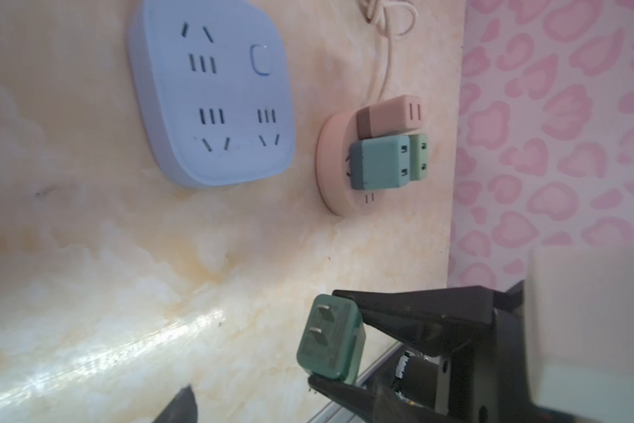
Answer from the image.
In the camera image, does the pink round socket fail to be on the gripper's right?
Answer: no
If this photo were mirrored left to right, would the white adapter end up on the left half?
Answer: no
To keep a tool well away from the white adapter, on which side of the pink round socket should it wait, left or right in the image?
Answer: right
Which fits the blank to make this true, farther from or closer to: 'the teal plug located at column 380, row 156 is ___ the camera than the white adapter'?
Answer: farther from
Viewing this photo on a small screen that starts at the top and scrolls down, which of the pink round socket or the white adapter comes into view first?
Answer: the white adapter
